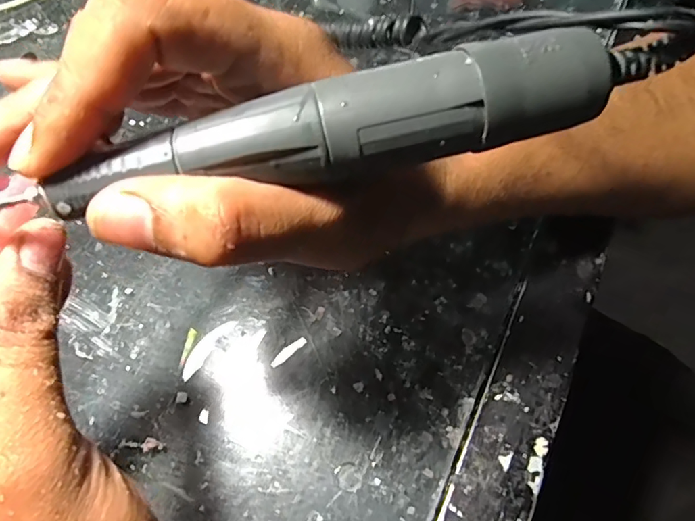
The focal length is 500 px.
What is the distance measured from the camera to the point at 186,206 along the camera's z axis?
112 millimetres

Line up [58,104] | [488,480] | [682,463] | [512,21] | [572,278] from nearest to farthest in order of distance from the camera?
[58,104]
[512,21]
[488,480]
[572,278]
[682,463]

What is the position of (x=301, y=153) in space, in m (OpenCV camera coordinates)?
(-0.011, -0.026, 0.118)

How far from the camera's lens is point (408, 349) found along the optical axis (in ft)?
0.768

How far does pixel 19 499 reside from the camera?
0.372 ft

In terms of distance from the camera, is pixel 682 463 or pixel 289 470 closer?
pixel 289 470

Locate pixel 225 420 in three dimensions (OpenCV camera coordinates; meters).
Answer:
(-0.054, 0.069, 0.225)

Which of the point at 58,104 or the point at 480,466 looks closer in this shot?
the point at 58,104

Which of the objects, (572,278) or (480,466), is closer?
(480,466)

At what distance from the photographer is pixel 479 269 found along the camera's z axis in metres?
0.251

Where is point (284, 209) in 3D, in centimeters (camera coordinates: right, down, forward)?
(-1.6, -1.3, 12.2)

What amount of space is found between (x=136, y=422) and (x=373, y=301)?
0.390ft

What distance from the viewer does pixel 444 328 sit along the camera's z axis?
0.783 feet

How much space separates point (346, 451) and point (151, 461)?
0.082 metres

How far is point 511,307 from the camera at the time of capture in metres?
0.244

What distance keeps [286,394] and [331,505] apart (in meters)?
0.047

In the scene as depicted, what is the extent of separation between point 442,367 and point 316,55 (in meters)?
0.152

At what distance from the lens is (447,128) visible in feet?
0.395

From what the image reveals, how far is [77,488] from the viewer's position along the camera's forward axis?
0.122 metres

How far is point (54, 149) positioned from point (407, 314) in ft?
0.558

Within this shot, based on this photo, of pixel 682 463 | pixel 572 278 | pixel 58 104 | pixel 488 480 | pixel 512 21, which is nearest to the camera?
pixel 58 104

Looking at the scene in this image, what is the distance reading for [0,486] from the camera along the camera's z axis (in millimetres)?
112

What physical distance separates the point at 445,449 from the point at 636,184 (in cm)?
14.0
